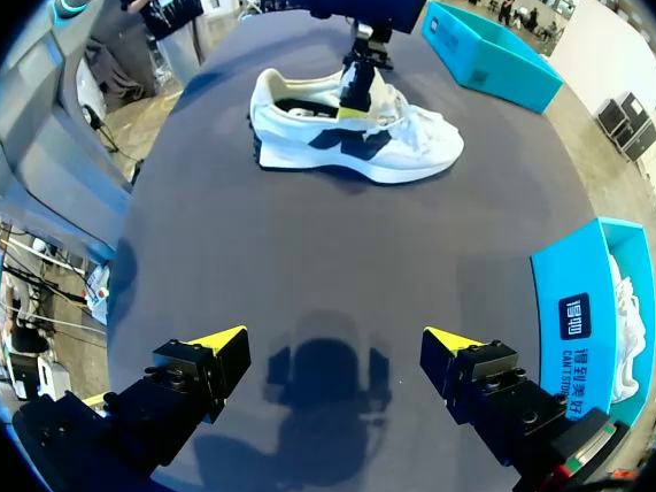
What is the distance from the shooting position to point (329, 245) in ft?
0.92

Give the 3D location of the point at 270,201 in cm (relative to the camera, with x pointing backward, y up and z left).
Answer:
(-29.9, 5.6, 7.3)

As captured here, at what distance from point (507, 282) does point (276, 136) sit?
349 millimetres

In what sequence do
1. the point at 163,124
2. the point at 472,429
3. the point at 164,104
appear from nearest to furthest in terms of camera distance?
1. the point at 472,429
2. the point at 163,124
3. the point at 164,104

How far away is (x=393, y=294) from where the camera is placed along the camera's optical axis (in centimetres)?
25.9

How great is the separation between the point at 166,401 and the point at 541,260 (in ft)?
1.32

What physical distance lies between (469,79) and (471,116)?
0.414ft

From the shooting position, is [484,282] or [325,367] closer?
[325,367]

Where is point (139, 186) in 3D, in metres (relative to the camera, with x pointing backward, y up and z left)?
(-0.316, 0.100, 0.327)

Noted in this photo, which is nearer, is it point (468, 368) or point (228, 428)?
point (468, 368)

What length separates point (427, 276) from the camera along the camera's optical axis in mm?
265

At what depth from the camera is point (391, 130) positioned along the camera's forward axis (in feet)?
0.83

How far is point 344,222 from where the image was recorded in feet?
0.95

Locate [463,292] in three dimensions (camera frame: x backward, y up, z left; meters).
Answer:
(-0.258, -0.057, -0.164)

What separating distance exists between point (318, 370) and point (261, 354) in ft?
0.21

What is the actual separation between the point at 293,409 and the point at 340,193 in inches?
10.39

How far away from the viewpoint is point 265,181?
1.018 ft

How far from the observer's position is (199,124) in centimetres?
35.7

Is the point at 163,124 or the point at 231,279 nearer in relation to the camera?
the point at 231,279

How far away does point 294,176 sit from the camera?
1.023 feet

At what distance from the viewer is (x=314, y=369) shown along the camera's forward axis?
0.766 feet

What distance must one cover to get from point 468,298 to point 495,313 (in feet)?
0.16

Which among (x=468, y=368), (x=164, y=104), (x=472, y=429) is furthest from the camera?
(x=164, y=104)
